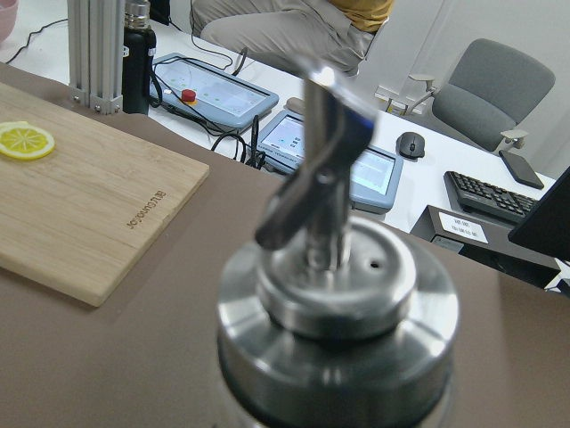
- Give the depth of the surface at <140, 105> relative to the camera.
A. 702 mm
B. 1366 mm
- A
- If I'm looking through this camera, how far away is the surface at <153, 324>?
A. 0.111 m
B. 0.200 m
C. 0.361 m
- C
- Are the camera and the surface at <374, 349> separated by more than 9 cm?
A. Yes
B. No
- A
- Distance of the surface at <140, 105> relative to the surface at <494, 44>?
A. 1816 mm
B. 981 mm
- A
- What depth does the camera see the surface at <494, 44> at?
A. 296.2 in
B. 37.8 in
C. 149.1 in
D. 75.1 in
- D
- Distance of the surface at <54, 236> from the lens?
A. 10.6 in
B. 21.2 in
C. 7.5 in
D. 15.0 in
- D
